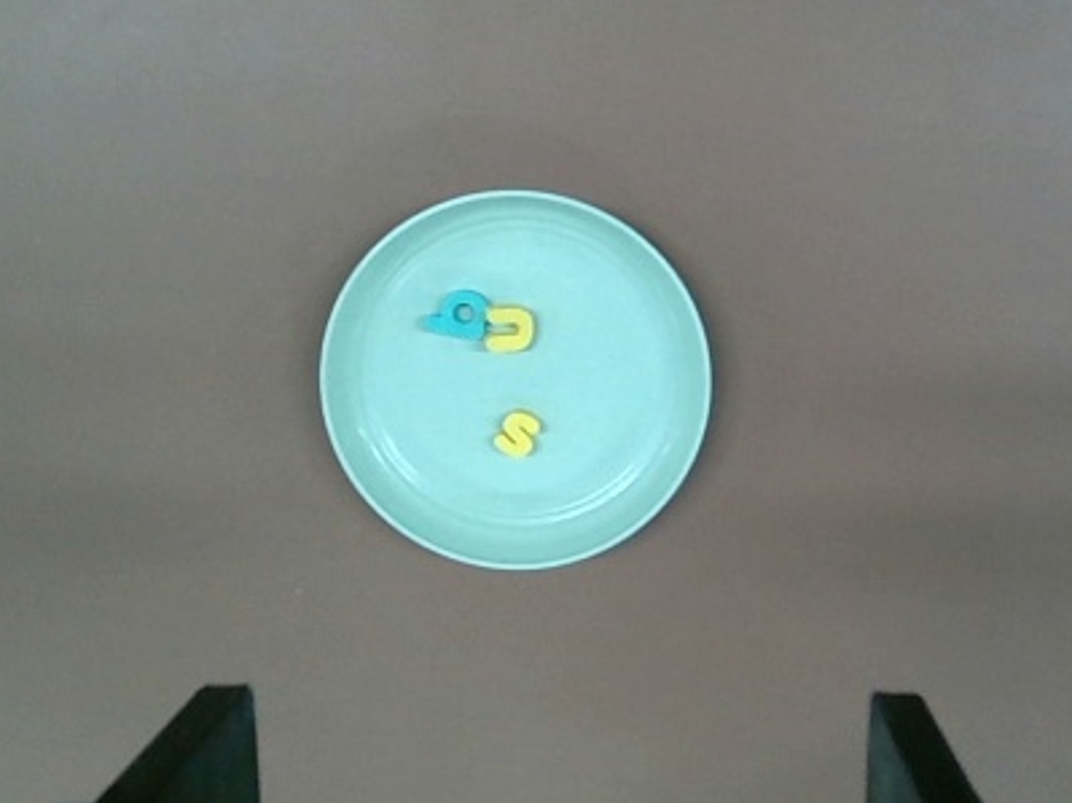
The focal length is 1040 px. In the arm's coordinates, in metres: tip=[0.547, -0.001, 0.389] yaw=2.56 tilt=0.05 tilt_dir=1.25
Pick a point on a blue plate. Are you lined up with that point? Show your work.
Blue plate: at (613, 374)
Spot straight below the gripper: (603, 331)
Error right in the picture ≈ 0.005 m
Error up in the picture ≈ -0.023 m
Picture right, in the arm's axes = (cos(yaw), sin(yaw)) = (cos(2.56), sin(2.56)) = (-0.836, 0.549)
Picture up, in the arm's axes = (-sin(yaw), cos(yaw)) = (-0.549, -0.836)
Move = error right × picture right + error up × picture up = 0.005 × (-0.836, 0.549) + (-0.023) × (-0.549, -0.836) = (0.008, 0.022) m
Goal = tip + move = (0.547, -0.001) + (0.008, 0.022) = (0.555, 0.021) m
Length of the move = √(0.008² + 0.022²) = 0.023 m
Lined up (within 0.02 m)? 0.023 ≥ 0.02, so no
